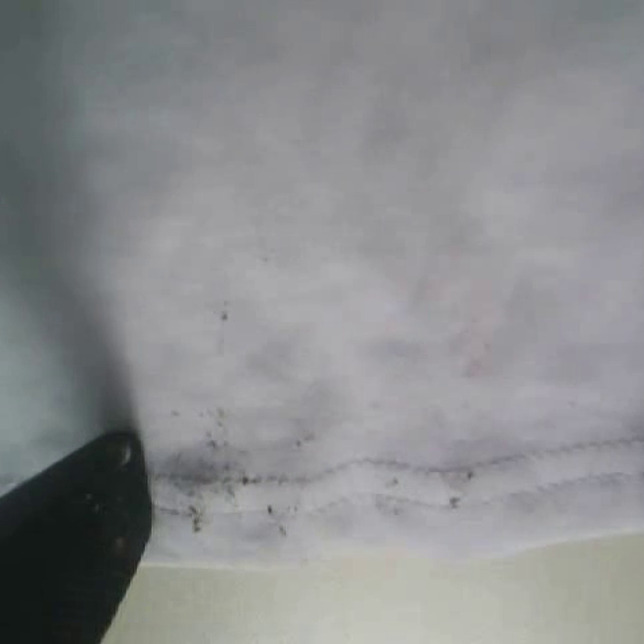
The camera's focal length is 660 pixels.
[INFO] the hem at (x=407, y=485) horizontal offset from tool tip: left 0.1 cm
